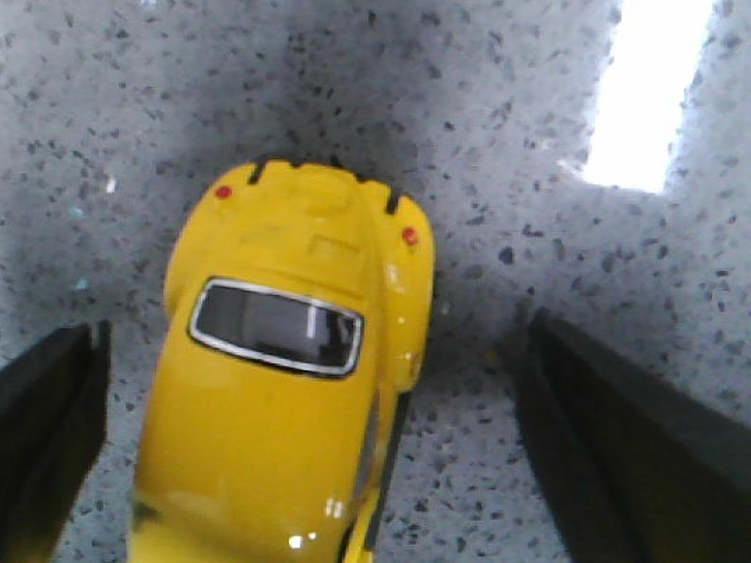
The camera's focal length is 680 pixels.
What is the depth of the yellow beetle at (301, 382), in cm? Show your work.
Physical size ≈ 4.0 cm
Endpoints: (159, 359), (401, 398)
Size in pixels = sqrt((401 - 159)^2 + (398 - 359)^2) = 245 px
Depth = focal length * physical size / size in pixels = 680 * 4.0 / 245 = 11.1 cm
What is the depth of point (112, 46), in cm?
13.3
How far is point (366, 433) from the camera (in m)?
0.103
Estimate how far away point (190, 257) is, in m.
0.115
